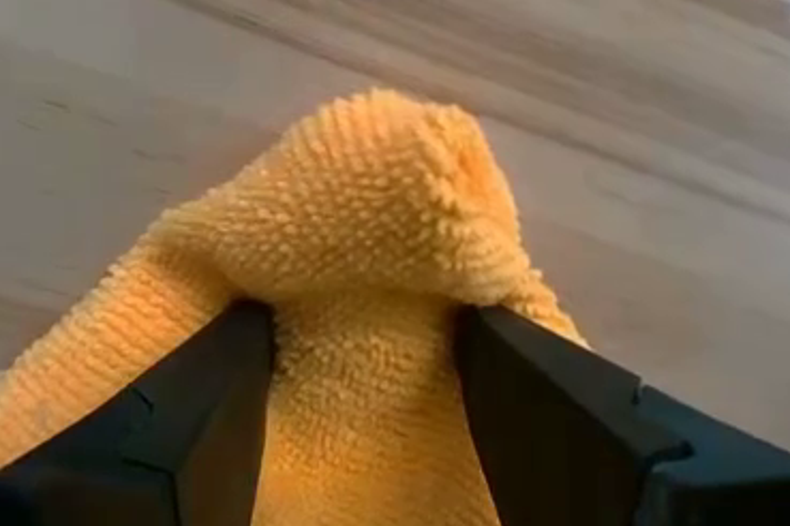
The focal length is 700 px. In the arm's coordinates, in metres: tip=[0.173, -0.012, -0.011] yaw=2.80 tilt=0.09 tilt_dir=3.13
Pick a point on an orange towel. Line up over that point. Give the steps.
Orange towel: pixel (345, 251)
Where the gripper would land: (371, 326)
Offset right in the picture ≈ -0.006 m
Offset up in the picture ≈ 0.017 m
Picture right, in the arm's axes = (cos(yaw), sin(yaw)) = (cos(2.80), sin(2.80)) = (-0.942, 0.335)
Picture up, in the arm's axes = (-sin(yaw), cos(yaw)) = (-0.335, -0.942)
Move = offset right × picture right + offset up × picture up = -0.006 × (-0.942, 0.335) + 0.017 × (-0.335, -0.942) = (0.000, -0.018) m
Target = tip + move = (0.173, -0.012) + (0.000, -0.018) = (0.173, -0.030) m
Length of the move = √(0.000² + (-0.018)²) = 0.018 m
Lined up before the move (within 0.02 m)? 0.018 < 0.02, so yes
